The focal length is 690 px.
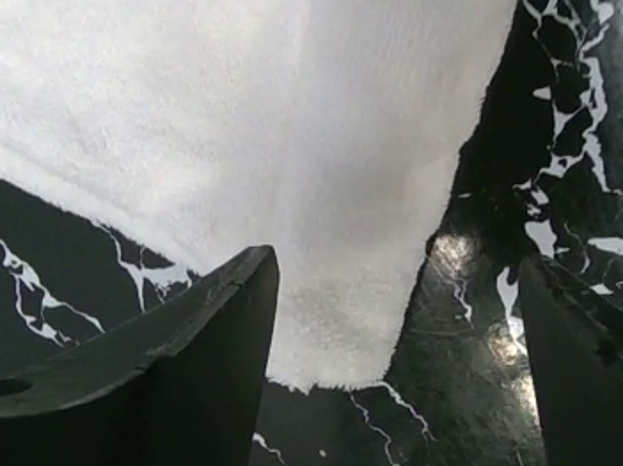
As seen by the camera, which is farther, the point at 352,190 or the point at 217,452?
the point at 352,190

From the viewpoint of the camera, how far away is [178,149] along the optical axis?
21.4 centimetres

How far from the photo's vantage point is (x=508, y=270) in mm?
200

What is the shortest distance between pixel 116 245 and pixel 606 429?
189 mm

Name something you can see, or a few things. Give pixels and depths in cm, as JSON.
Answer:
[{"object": "towel", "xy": [158, 18], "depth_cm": 20.3}]

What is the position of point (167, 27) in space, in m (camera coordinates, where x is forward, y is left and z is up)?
(0.203, 0.041, 0.060)

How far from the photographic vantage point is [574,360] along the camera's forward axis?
0.101 meters

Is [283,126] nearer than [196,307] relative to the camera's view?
No

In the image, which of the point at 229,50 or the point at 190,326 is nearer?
the point at 190,326

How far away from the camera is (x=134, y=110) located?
214mm

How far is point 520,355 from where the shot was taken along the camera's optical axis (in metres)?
0.206

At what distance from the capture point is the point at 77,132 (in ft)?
0.732

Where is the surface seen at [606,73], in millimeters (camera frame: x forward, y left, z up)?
(175, -79, 43)

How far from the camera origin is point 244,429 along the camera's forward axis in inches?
5.21

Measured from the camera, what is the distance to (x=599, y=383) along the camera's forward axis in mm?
88

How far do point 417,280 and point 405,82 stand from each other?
0.063m

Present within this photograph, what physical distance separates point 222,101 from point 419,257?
2.92 inches

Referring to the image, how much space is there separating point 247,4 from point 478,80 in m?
0.068
